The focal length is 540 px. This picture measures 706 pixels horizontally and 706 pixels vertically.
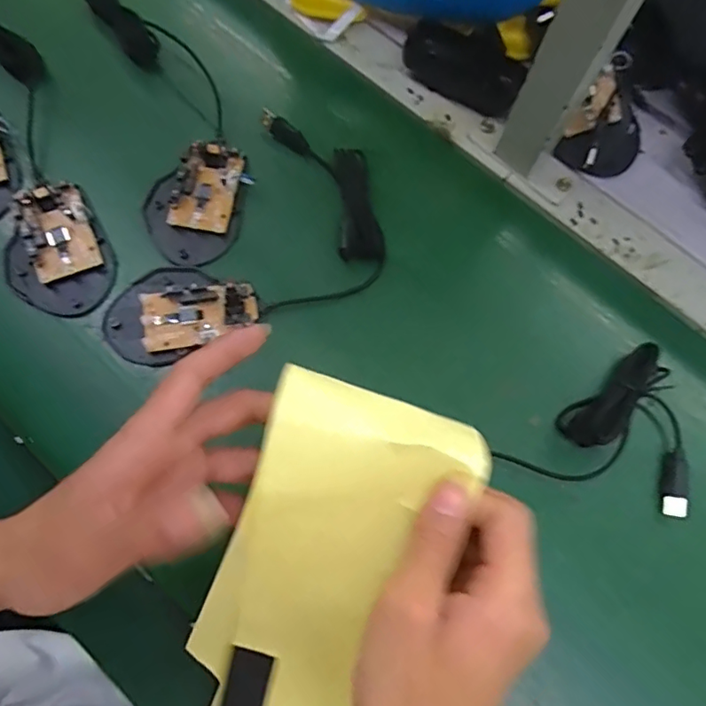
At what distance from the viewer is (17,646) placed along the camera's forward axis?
447mm

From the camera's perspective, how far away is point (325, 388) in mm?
258

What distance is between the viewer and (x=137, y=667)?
325 millimetres

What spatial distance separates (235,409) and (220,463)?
0.096ft

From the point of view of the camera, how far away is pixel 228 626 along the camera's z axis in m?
0.290

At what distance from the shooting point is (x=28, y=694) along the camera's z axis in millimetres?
411

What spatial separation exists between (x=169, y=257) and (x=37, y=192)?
0.112m

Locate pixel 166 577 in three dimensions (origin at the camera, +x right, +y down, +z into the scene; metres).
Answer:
(-0.116, 0.140, 0.337)

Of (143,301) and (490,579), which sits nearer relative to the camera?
(490,579)

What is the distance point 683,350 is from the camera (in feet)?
1.356

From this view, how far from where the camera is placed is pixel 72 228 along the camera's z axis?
40.1cm

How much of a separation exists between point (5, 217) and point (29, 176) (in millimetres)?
39

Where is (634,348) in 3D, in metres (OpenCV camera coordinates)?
(0.213, -0.004, 0.409)

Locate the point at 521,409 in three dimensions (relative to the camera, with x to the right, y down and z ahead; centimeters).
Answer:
(12.2, 4.1, 39.3)

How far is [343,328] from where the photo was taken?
0.409 m

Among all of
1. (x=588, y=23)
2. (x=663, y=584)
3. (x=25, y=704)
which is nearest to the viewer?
(x=588, y=23)

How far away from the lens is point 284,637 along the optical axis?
0.285m

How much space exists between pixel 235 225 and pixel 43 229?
13.8 centimetres

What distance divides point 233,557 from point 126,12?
17.31 inches

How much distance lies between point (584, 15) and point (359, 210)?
0.620 ft

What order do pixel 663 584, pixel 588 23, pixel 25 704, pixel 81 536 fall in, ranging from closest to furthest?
1. pixel 81 536
2. pixel 588 23
3. pixel 663 584
4. pixel 25 704

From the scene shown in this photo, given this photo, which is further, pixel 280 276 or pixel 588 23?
pixel 280 276

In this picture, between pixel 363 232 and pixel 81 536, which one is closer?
pixel 81 536
